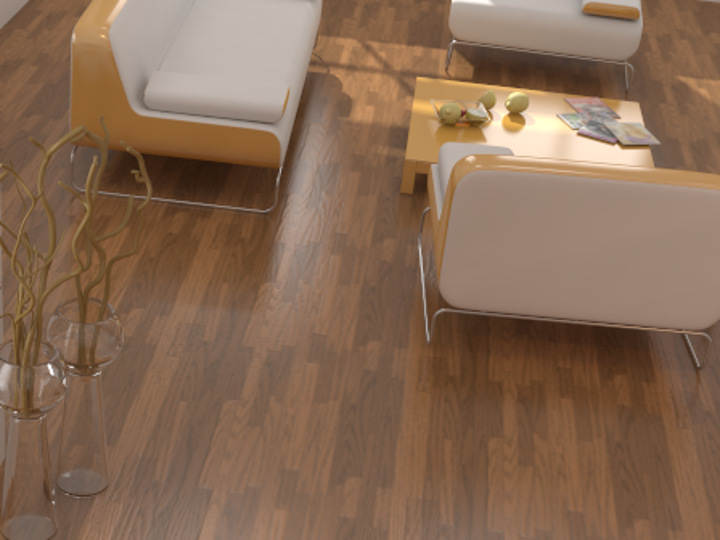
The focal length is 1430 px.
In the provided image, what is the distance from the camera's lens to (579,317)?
466 centimetres

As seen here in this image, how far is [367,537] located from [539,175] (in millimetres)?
1301

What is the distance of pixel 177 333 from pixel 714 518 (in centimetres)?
175

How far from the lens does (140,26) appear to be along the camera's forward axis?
18.6 ft

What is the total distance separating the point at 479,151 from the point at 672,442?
4.34ft

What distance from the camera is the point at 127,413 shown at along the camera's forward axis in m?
4.18

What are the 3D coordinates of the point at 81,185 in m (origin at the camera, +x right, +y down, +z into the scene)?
(-1.10, -0.33, 5.59)

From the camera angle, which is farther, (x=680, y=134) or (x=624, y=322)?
(x=680, y=134)

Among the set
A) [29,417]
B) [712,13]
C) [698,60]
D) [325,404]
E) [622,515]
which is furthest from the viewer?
[712,13]

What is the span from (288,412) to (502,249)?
0.86m

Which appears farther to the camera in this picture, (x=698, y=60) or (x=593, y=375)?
(x=698, y=60)

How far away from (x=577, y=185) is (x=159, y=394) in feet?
4.66

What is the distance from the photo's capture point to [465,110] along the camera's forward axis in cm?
623

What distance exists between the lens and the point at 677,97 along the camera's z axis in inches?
285

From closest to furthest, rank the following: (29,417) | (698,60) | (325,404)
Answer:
1. (29,417)
2. (325,404)
3. (698,60)

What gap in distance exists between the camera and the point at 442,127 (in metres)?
6.12

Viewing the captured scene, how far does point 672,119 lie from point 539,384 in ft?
8.94

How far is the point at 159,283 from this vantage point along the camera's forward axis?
4.93 m

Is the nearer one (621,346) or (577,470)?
(577,470)

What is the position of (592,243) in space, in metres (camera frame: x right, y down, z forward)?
(0.71, -0.08, 4.54)

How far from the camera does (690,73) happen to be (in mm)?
7602

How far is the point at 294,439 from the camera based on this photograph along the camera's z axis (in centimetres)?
416

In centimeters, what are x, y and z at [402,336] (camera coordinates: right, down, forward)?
(14, 22, 479)
